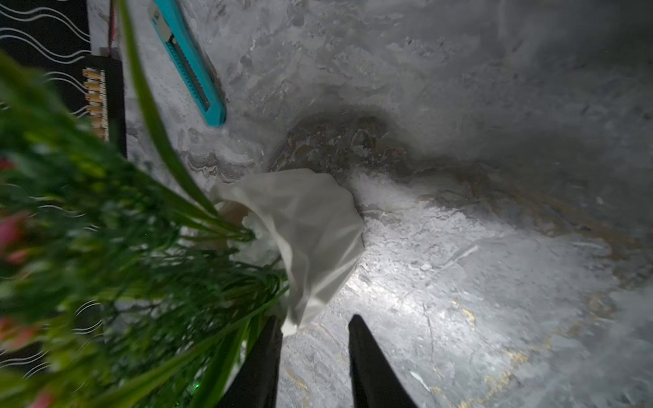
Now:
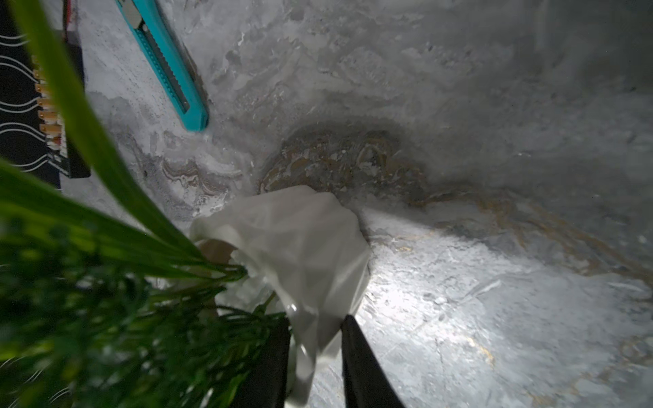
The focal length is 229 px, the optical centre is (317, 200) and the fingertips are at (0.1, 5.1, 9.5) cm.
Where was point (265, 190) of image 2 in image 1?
[274, 175]
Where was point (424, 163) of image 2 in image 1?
[408, 143]
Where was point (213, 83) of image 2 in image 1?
[230, 84]
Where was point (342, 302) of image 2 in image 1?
[330, 256]
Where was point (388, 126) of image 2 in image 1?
[377, 112]
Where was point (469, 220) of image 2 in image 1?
[448, 192]
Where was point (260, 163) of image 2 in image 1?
[269, 152]
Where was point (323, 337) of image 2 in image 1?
[312, 278]
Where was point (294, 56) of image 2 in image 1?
[296, 56]
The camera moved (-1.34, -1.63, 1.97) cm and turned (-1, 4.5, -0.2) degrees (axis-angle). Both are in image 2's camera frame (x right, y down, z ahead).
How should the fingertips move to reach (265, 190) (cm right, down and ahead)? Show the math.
Same point in image 1: (274, 175)
Lens distortion: small, but non-square pixels can throw off triangulation
Estimated depth ≈ 17.3 cm
Right of the camera = (x − centre x) × depth ÷ focal length = (265 − 317) × 17.3 ÷ 229 = -3.9 cm
Down from the camera = (y − centre y) × depth ÷ focal length = (190 − 200) × 17.3 ÷ 229 = -0.8 cm
From the fingertips = (right, down, depth) − fingertips = (-3.9, -0.8, 17.3) − (0.1, 5.1, 9.5) = (-4.0, -5.9, 7.8) cm
Between the fingers? no
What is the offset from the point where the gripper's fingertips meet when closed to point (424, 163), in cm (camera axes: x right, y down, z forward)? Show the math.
Same point in image 1: (408, 143)
Lens distortion: small
Corrected for the turn = (408, 143) rotated by (1, -4.5, 0.2) degrees = (388, 141)
Disparity in x = 388 − 424 = -36 px
Pixels from centre = 388 − 317 = 71 px
Depth = (focal length × move right − pixels from centre × move ahead) ÷ disparity = (229 × (-1.34) − 71 × 1.97) ÷ (-36) = (-306.86 − 139.87) ÷ (-36) = -446.73 ÷ (-36) = 12.4 cm
Right of the camera = (x − centre x) × depth ÷ focal length = (424 − 317) × 12.4 ÷ 229 = 5.8 cm
Down from the camera = (y − centre y) × depth ÷ focal length = (163 − 200) × 12.4 ÷ 229 = -2.0 cm
From the fingertips = (right, down, depth) − fingertips = (5.8, -2.0, 12.4) − (0.1, 5.1, 9.5) = (5.7, -7.1, 2.9) cm
Between the fingers? no
